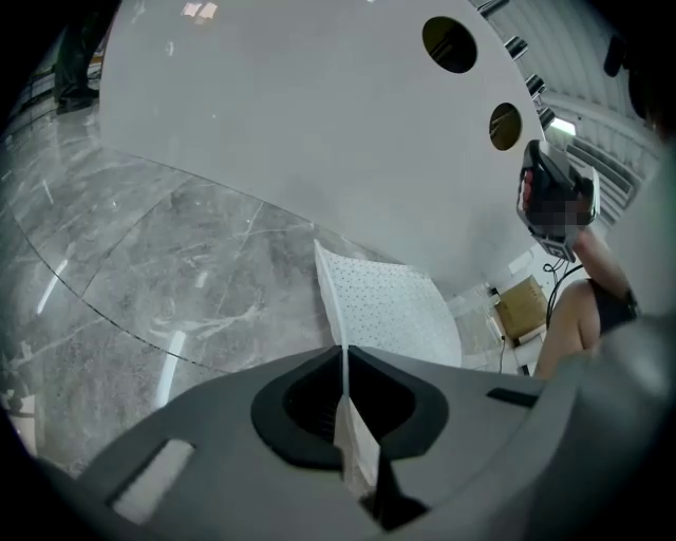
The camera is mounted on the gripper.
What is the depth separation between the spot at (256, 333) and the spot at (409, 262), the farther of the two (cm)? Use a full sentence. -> The depth gap between the spot at (256, 333) and the farther spot at (409, 262) is 31.0 centimetres.
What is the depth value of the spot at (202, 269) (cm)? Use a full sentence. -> Measured from the camera, the spot at (202, 269) is 18.2 centimetres away.
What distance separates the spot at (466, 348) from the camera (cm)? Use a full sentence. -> The distance between the lens and the spot at (466, 348) is 50.5 centimetres.
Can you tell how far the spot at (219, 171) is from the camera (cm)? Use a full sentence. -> The estimated depth of the spot at (219, 171) from the camera is 25.5 centimetres.
